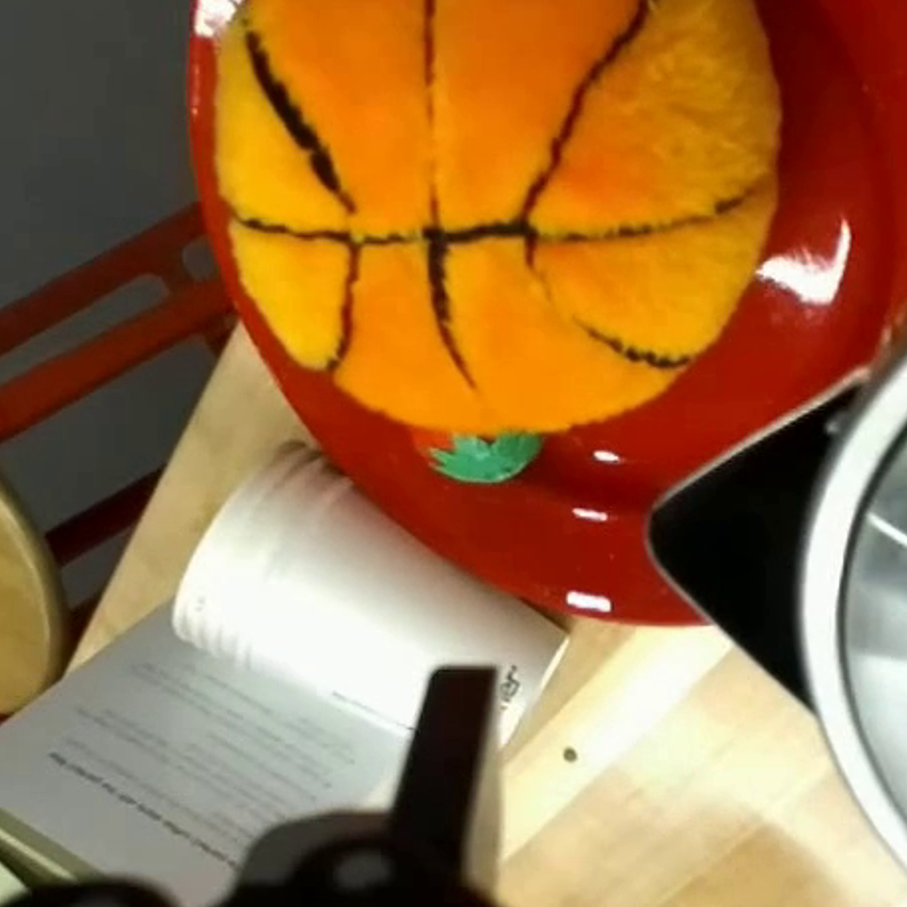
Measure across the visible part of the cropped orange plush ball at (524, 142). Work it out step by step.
Physical size ≈ 13.2 cm
Opposite edges: (216, 142), (776, 142)
Size in pixels = 776 - 216 = 560 px
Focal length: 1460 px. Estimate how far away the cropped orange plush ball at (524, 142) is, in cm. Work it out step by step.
Depth = focal length × physical size / size in pixels = 1460 × 13.2 / 560 = 34.4 cm
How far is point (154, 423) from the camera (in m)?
1.974
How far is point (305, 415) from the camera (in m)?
0.491
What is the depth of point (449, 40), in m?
0.316
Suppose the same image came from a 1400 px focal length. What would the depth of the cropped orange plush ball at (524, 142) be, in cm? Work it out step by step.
Depth = focal length × physical size / size in pixels = 1400 × 13.2 / 560 = 33.0 cm
